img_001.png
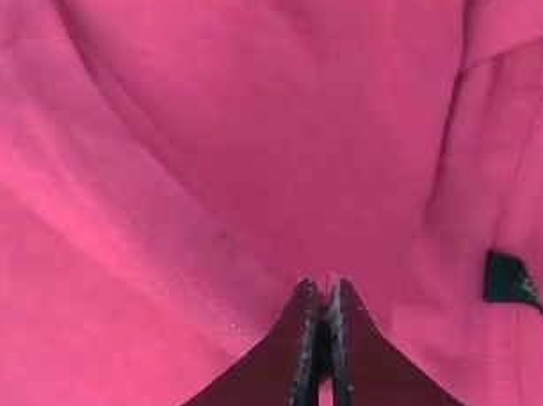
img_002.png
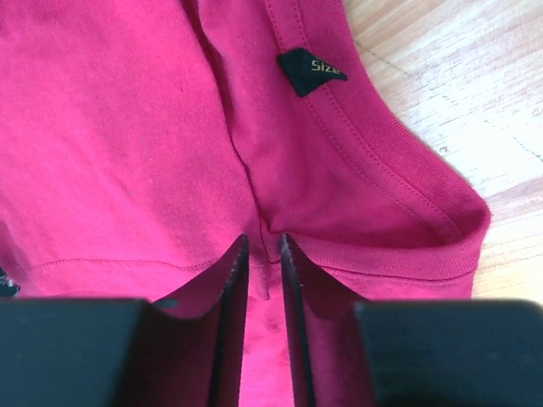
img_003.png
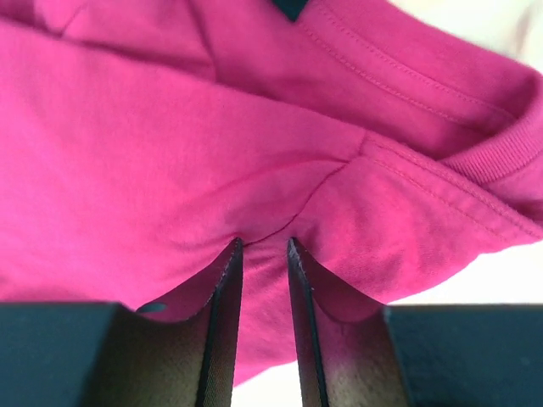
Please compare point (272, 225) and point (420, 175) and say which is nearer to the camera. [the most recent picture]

Point (420, 175).

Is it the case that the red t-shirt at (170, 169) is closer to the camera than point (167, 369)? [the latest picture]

Nope.

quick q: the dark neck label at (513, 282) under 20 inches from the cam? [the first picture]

Yep.

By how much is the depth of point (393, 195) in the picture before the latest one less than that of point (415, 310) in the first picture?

3.5 inches.

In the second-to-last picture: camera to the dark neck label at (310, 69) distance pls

4.3 inches.

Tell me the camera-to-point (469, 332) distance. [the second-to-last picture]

1.3 inches.

